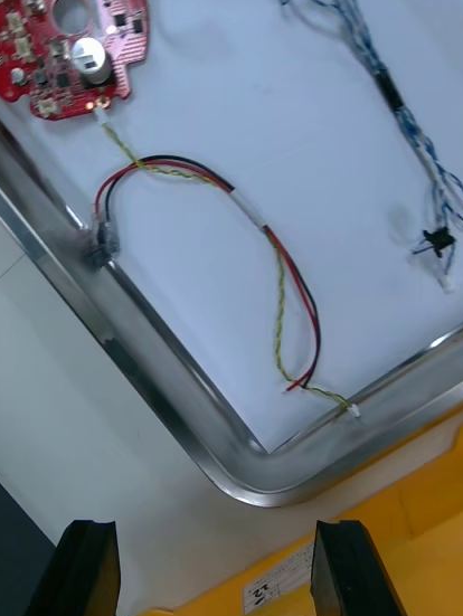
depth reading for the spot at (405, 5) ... 20.5 centimeters
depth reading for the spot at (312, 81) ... 21.4 centimeters
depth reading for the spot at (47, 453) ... 26.8 centimeters
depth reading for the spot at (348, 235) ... 22.5 centimeters
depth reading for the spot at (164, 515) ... 26.8 centimeters
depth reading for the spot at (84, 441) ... 26.4 centimeters
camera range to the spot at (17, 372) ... 26.0 centimeters
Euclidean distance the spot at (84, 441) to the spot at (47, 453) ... 2.7 centimeters
